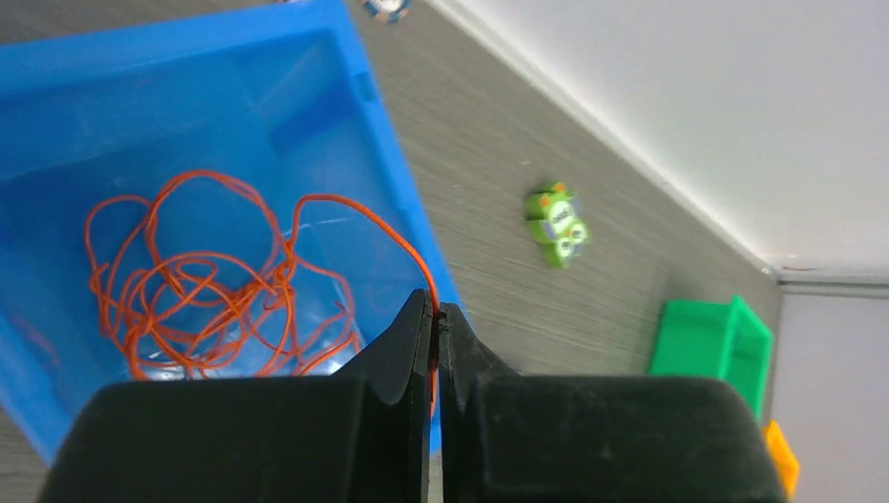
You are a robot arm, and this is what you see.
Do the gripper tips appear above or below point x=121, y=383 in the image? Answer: The gripper tips appear above point x=121, y=383 in the image.
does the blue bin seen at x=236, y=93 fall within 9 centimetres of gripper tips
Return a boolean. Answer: false
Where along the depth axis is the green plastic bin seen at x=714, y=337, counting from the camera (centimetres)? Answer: 47.8 centimetres or so.
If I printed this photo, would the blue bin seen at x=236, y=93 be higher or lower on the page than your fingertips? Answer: In the photo, the blue bin seen at x=236, y=93 appears higher than the fingertips.
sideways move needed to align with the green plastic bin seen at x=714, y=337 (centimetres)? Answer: From here, 29.0 centimetres to the right.
